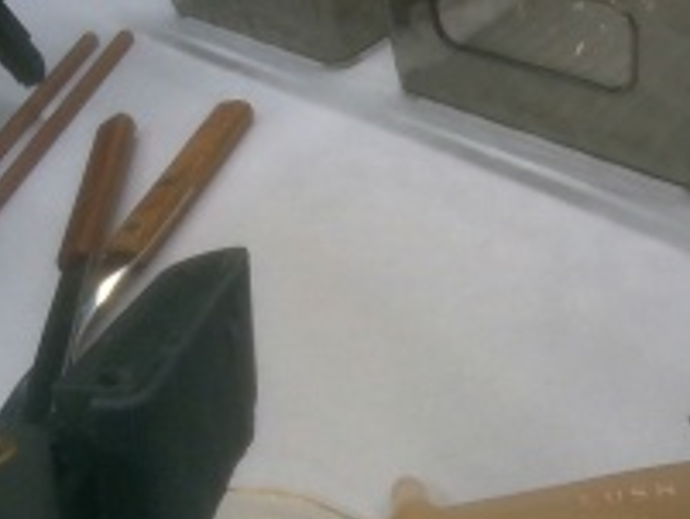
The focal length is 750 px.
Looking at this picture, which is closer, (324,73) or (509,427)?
(509,427)

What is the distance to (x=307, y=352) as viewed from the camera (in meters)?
0.23

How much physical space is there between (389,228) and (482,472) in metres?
0.10

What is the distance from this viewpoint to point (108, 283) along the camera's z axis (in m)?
0.27

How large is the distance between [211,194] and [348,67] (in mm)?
97

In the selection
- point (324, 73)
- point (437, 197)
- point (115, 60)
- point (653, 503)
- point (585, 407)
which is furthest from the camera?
point (115, 60)

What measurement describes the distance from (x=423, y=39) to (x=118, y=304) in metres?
0.15

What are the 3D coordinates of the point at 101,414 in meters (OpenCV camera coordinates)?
(-0.020, 0.013, 0.066)

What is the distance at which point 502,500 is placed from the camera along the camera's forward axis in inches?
6.51

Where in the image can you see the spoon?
(547,517)

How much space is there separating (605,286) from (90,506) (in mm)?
180

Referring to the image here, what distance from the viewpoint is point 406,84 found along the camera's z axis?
0.31 metres

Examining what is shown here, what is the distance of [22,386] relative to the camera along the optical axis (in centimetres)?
23.9

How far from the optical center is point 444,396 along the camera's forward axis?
203 millimetres

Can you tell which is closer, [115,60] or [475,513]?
[475,513]

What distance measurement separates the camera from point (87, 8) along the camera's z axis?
1.538 ft

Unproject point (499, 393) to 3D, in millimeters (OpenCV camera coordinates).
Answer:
(42, 36, 200)

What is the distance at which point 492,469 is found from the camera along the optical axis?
0.18 m
